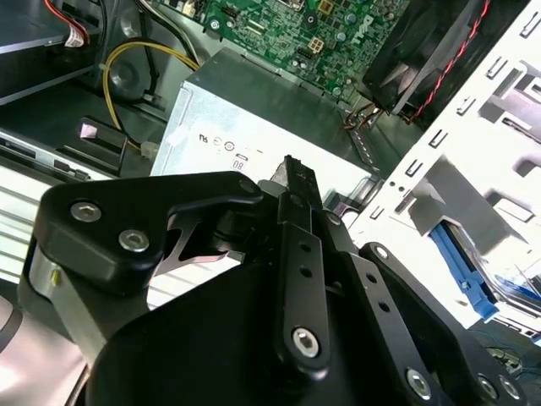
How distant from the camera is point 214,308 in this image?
72 mm

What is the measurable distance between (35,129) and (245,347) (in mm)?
259

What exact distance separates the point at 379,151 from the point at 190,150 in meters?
0.147

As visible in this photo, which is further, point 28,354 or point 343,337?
point 28,354

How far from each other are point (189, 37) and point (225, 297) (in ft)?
1.013

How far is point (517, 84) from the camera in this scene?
1.039 feet

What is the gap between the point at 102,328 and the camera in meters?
0.063

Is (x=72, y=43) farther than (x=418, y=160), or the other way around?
(x=72, y=43)

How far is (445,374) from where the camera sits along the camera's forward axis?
8.0 cm

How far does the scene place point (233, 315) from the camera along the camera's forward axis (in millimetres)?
72

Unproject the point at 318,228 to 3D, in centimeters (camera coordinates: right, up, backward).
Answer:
(1.7, -1.0, -11.6)

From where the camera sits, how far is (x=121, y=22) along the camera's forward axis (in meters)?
0.311

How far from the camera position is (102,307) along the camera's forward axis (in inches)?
2.65

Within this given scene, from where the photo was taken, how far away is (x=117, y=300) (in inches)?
2.75

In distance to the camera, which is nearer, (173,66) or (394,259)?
(394,259)

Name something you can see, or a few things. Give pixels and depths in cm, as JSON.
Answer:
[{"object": "black fan", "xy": [419, 46], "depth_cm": 20.6}, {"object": "grey power-supply box", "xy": [254, 111], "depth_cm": 21.0}, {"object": "bright perforated metal wall", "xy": [473, 144], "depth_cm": 36.5}, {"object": "green motherboard", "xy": [279, 25], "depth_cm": 30.2}, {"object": "blue plastic strip", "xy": [462, 266], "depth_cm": 32.6}]

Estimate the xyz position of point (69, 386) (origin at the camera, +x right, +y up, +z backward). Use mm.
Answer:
(-245, -228, -405)

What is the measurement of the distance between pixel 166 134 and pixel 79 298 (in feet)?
0.527
